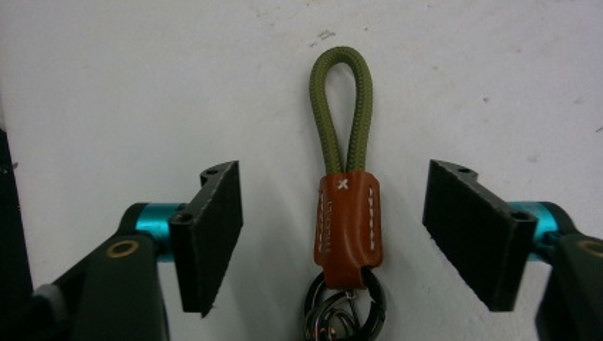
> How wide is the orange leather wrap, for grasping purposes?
2.2 centimeters
